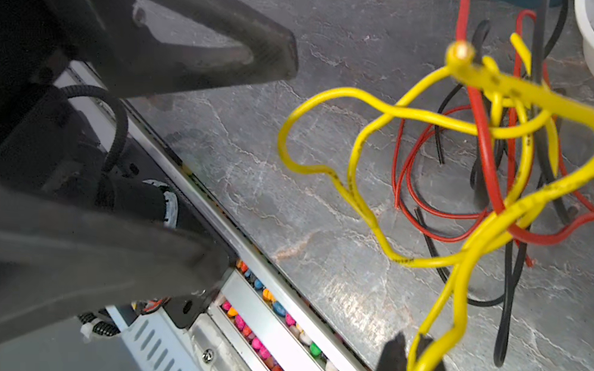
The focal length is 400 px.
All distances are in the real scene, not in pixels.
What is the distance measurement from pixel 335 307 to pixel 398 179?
10.3 cm

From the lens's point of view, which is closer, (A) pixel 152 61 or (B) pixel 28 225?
(B) pixel 28 225

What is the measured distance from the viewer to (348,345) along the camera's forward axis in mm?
310

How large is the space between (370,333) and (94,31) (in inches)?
9.72

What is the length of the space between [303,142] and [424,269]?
151 mm

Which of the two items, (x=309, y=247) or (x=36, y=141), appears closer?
(x=36, y=141)

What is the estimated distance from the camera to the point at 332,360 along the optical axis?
31.7 cm

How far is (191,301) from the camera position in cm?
38.5

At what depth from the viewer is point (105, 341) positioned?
43.5cm

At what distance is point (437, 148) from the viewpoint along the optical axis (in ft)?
0.968

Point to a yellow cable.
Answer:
(455,285)

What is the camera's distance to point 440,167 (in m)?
0.293

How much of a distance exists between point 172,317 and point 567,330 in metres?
0.311

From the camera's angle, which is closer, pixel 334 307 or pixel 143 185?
pixel 334 307

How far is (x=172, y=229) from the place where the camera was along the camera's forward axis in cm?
9.6

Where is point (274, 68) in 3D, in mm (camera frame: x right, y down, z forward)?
(-6, -33, 124)

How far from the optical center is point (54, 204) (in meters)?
0.091

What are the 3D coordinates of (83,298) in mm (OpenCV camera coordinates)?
(-46, 23, 113)
